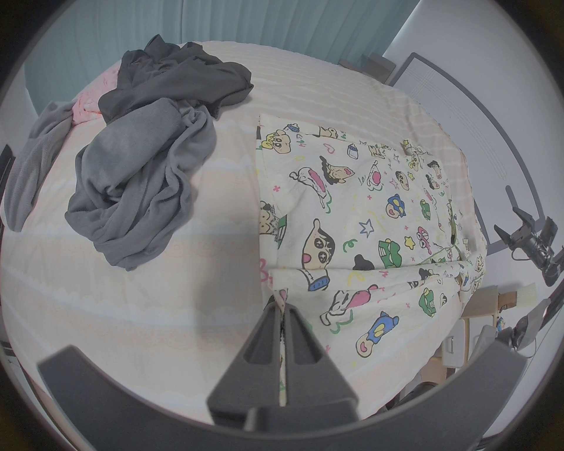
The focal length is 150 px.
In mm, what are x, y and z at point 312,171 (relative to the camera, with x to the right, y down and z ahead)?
(39, -66, 180)

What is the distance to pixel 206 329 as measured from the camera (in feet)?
0.33

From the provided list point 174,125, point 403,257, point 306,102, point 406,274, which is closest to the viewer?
point 174,125

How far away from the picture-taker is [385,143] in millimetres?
301

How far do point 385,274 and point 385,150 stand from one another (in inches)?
10.91

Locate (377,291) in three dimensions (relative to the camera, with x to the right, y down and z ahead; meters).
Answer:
(0.095, 0.065, 0.128)

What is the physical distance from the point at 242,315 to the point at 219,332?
24 millimetres

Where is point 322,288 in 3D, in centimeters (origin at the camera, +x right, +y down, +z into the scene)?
(3.2, 5.0, 11.2)

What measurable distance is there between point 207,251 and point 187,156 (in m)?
0.09

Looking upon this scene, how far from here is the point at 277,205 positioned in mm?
146

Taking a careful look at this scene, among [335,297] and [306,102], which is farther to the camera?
[306,102]

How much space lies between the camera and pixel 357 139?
0.25m

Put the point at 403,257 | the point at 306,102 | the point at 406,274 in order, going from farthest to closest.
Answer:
the point at 306,102, the point at 403,257, the point at 406,274

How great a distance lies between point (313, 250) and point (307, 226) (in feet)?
0.07

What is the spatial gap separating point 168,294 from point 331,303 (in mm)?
136

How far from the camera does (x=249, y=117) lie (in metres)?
0.20

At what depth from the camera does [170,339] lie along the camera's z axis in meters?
0.09

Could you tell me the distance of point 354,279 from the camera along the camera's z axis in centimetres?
12.4

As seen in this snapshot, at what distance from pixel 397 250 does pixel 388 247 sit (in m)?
0.02

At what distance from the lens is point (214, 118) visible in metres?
0.19

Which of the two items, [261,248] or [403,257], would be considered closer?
[261,248]

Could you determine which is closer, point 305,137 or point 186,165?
point 186,165

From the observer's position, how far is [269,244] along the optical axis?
13.3 cm
